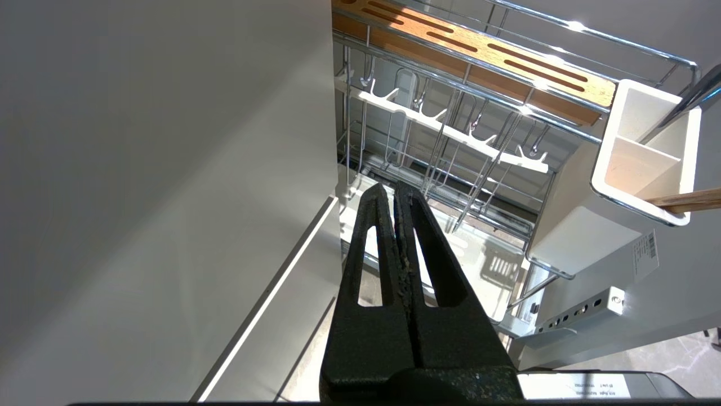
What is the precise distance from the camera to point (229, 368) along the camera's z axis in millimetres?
429

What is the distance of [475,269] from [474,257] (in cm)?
2.3

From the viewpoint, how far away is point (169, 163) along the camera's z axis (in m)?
0.218

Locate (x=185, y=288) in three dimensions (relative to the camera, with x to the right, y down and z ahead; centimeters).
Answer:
(-13.7, 6.1, 28.5)

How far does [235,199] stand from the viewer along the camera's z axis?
295mm

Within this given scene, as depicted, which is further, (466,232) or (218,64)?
(466,232)

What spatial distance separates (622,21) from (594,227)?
32.4cm

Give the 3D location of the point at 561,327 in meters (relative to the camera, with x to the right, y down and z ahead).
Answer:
(0.315, 0.183, 0.564)

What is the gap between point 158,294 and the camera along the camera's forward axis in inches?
10.19

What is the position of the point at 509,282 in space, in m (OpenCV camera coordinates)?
(0.285, 0.137, 0.689)

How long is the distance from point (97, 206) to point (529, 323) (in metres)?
0.695

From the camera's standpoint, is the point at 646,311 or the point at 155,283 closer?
the point at 155,283

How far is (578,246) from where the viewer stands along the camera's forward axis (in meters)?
0.393

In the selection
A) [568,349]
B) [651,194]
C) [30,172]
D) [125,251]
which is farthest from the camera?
[568,349]

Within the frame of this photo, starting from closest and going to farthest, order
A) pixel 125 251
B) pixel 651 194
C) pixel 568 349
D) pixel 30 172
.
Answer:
pixel 30 172 < pixel 125 251 < pixel 651 194 < pixel 568 349

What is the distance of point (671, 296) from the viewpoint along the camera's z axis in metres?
0.387

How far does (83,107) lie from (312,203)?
29.5cm

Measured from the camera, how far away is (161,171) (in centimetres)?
21.5

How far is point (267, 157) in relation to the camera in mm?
312

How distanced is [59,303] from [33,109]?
104 millimetres

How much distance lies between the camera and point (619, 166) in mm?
354

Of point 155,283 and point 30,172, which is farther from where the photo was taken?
point 155,283

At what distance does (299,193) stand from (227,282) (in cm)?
12.0
